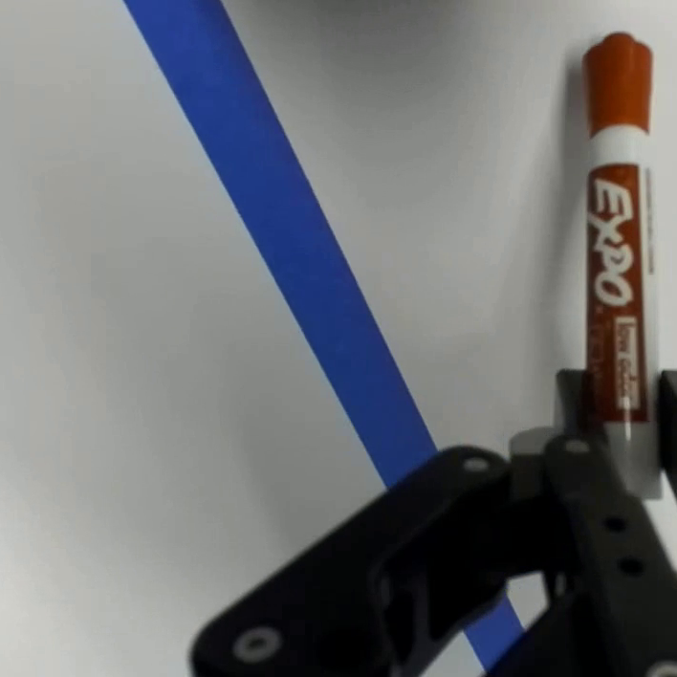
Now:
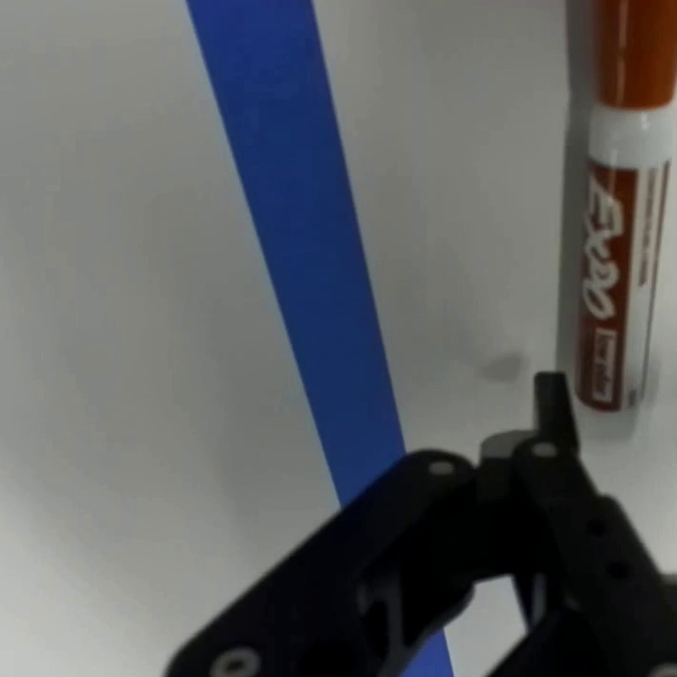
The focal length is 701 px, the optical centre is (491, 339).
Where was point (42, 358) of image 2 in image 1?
[181, 474]
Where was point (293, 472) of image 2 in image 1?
hidden
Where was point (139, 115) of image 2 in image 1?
[217, 287]
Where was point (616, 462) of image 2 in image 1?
hidden
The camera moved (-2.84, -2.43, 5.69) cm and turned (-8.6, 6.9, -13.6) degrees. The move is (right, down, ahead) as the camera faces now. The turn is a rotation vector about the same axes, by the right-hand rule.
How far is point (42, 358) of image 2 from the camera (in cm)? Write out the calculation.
Match in image 1: (181, 474)
Lens distortion: small
Without the rotation = (181, 474) rotated by (8.6, -6.9, 13.6) degrees = (66, 283)
Disparity in y = 283 - 358 = -75 px
Pixels from centre = 283 - 339 = -56 px
Depth = (focal length * move down - pixels from centre * move ahead) / disparity = (701 * (-2.43) - (-56) * 5.69) / (-75) = (-1703.43 - (-318.64)) / (-75) = -1384.79 / (-75) = 18.5 cm
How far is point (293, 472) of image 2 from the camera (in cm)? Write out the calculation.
Match in image 1: hidden, so can't triangulate
Estimated depth: about 21.4 cm
